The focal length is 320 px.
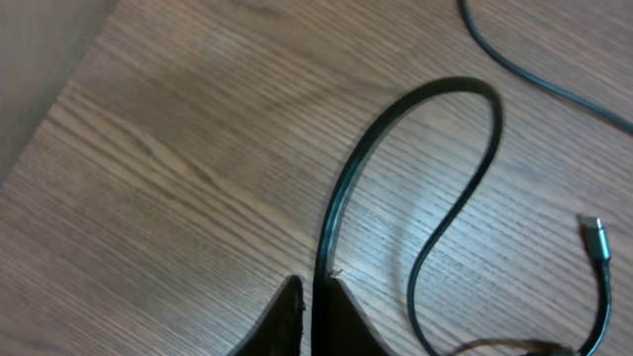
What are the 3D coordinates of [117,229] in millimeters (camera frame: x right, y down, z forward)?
(-143, 37, 228)

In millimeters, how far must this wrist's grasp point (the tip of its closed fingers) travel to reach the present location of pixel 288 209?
135

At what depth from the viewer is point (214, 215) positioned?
228 mm

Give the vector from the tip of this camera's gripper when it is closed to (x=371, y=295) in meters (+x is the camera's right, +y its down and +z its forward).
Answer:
(0.039, 0.049, 0.133)

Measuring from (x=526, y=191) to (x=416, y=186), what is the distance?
0.262ft

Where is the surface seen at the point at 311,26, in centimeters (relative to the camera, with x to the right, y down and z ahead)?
(-0.5, -11.0, 23.0)

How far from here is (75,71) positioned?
0.23 meters

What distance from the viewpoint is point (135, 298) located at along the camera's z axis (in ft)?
0.75

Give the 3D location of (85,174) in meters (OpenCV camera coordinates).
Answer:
(-0.167, -0.003, 0.228)

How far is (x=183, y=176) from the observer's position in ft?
0.75

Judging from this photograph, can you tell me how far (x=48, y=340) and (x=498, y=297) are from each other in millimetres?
323

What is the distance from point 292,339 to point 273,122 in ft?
0.60

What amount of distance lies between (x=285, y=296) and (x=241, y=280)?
0.16 m

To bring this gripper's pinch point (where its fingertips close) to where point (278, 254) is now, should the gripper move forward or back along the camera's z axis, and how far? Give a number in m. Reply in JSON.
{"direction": "forward", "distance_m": 0.133}

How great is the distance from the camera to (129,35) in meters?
0.23

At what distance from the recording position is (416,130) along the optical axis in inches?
9.04

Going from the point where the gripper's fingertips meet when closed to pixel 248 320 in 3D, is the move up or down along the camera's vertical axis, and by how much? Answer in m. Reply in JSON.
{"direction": "down", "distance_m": 0.067}

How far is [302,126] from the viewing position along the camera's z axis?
229 mm

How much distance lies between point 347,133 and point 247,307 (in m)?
0.14

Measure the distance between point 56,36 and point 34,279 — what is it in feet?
0.58

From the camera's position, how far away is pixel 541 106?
0.23m

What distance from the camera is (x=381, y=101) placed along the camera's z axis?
23.0cm
